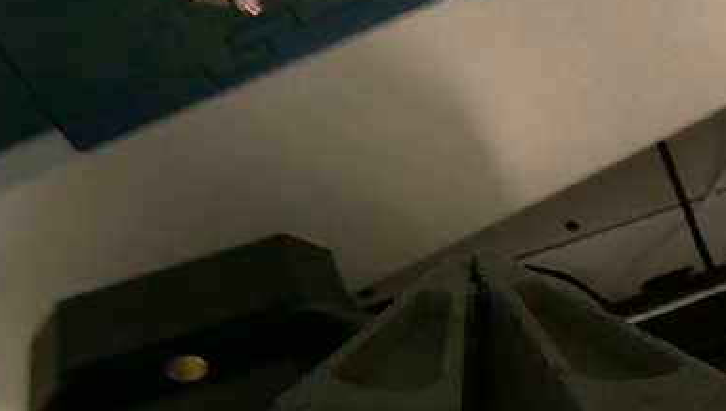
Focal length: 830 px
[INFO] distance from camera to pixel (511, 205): 393 millimetres
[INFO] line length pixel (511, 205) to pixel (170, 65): 229 millimetres
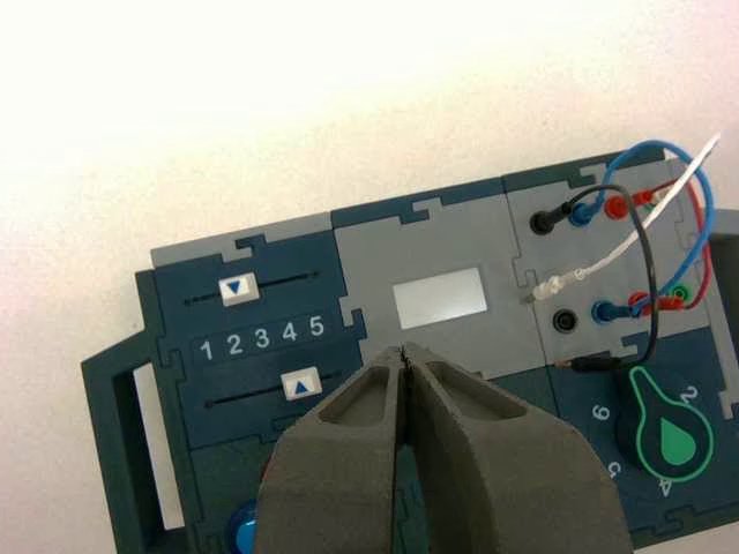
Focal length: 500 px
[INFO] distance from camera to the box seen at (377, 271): 282 millimetres
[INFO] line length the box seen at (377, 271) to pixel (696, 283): 186 millimetres
